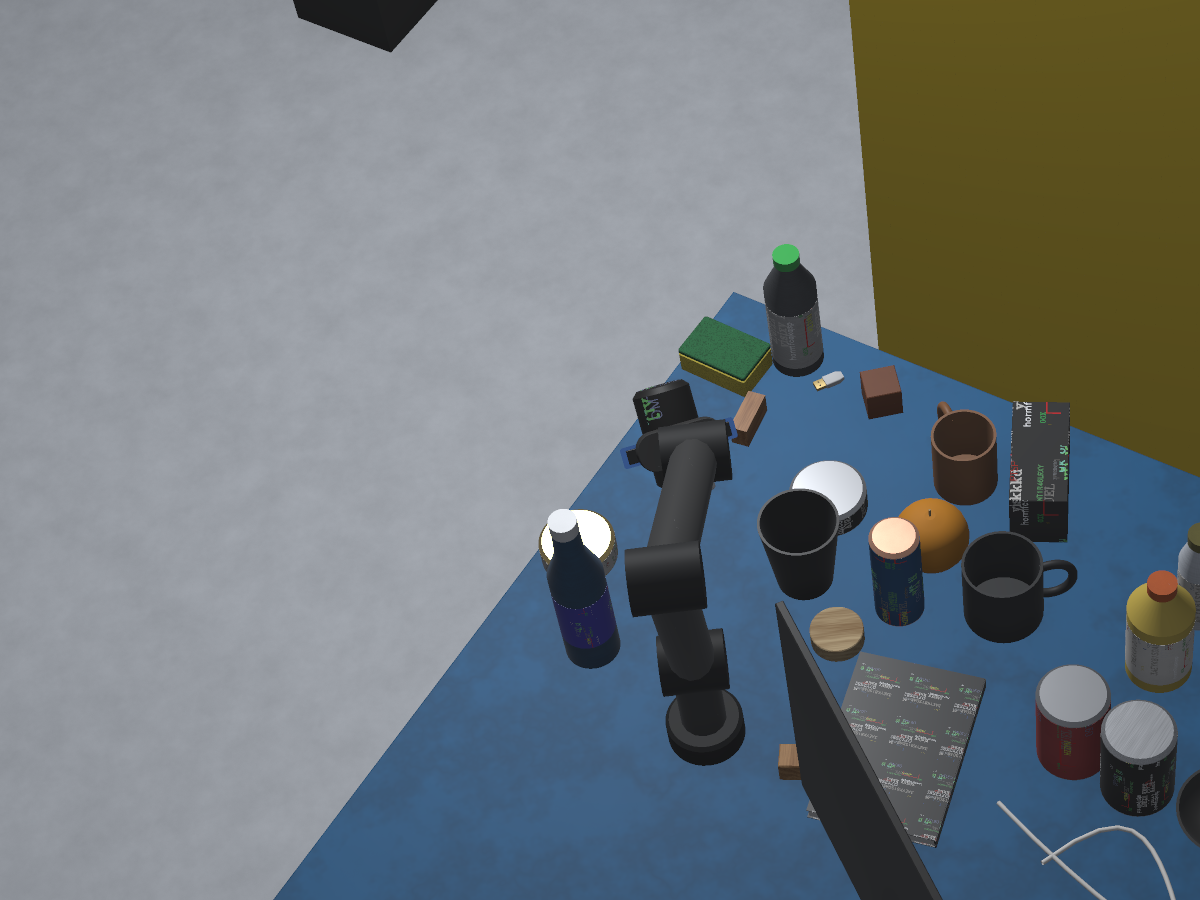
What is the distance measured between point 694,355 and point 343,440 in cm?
103.3

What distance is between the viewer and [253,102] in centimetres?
448.6

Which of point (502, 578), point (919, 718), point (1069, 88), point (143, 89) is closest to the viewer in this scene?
point (919, 718)

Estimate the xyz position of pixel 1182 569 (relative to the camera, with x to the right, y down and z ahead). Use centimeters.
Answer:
(59.5, 12.2, 278.1)

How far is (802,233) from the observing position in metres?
4.15

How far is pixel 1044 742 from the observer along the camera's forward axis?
2729 mm

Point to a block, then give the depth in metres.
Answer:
[749,417], 3.064 metres

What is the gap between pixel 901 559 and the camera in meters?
2.80

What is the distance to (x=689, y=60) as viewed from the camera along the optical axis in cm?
440.8

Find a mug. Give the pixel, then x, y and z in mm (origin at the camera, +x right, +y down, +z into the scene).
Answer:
[1007,586], at (436, 146, 2909)

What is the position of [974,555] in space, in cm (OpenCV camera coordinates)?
(39.5, 11.1, 286.6)

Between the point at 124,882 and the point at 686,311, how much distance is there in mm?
1189

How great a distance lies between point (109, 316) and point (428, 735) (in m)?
1.55

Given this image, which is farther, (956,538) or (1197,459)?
(1197,459)

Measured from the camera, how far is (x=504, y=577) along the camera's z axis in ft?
12.58

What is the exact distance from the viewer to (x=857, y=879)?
2541 millimetres

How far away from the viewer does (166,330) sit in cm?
420.4

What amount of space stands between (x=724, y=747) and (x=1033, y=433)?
488 mm

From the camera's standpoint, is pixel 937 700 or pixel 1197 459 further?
pixel 1197 459
